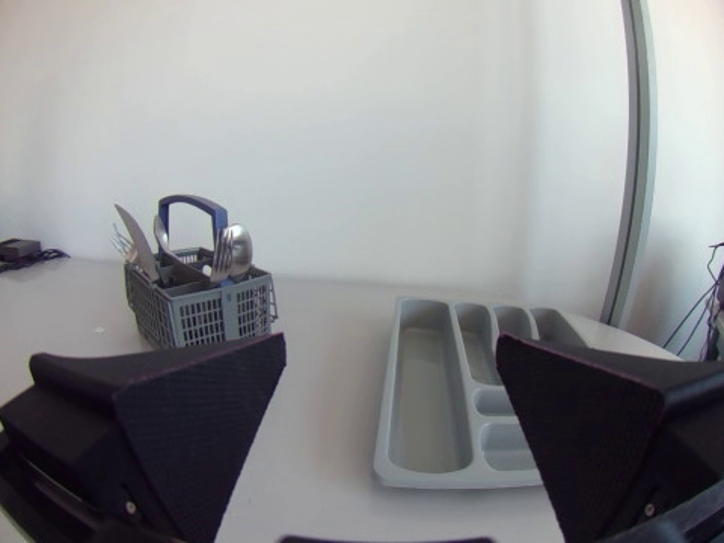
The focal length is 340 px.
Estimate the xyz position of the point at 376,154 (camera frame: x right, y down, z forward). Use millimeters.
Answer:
(30, -263, 744)

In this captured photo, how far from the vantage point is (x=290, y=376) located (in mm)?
421

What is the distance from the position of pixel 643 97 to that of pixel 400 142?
556 millimetres

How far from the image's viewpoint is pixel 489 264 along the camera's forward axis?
81.1 centimetres

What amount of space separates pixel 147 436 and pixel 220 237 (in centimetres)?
32.3

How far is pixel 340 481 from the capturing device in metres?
0.260

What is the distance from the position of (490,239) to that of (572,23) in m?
0.664

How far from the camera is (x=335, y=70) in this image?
2.262 ft

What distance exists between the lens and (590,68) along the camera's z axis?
25.50 inches

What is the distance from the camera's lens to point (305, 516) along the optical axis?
0.220m

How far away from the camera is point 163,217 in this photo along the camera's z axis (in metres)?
0.470

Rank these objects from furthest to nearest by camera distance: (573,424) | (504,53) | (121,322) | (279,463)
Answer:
(504,53), (121,322), (279,463), (573,424)

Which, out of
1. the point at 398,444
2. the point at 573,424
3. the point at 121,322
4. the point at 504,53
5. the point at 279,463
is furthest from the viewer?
the point at 504,53

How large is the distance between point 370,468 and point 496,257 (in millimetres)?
658

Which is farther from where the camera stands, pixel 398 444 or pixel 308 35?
pixel 308 35

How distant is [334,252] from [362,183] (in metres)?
0.176

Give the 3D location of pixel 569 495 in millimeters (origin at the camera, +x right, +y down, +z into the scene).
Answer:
(46, 53, 56)

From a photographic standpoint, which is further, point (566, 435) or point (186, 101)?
point (186, 101)

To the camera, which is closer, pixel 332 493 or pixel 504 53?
pixel 332 493

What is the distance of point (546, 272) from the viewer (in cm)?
81.4

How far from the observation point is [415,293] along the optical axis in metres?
0.771

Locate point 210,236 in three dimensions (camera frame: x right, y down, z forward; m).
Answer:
(-0.384, -0.085, 0.806)

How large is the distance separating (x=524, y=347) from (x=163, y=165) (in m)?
0.925
